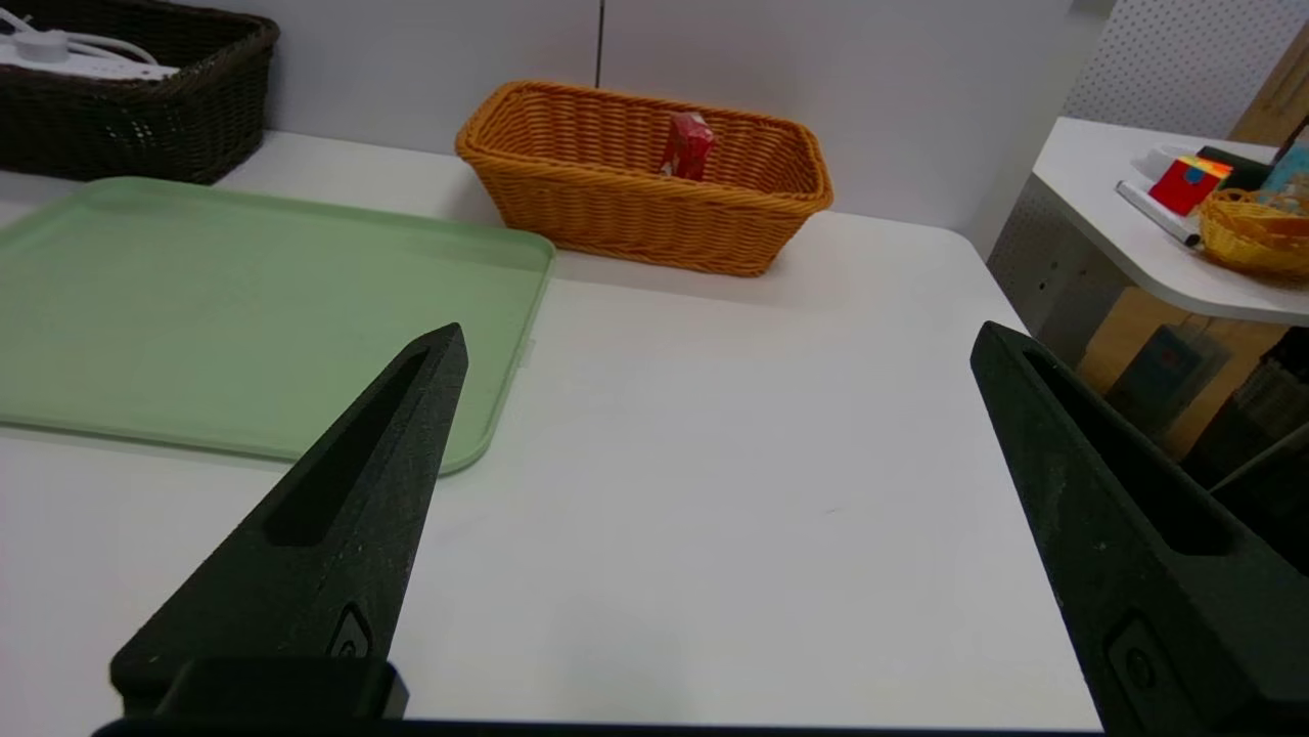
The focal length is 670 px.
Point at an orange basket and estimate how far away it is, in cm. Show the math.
Location: (666, 218)
Endpoints: (456, 150), (825, 207)
Size in the image = sqrt((825 - 456)**2 + (207 - 150)**2) = 373 px
True size ~ 27.2 cm
Depth = focal length * true size / size in the image = 670 * 27.2 / 373 = 48.9 cm
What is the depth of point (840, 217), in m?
0.676
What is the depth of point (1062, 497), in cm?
9.0
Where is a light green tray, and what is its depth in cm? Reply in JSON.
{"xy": [211, 308], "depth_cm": 42.9}
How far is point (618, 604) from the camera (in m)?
0.313
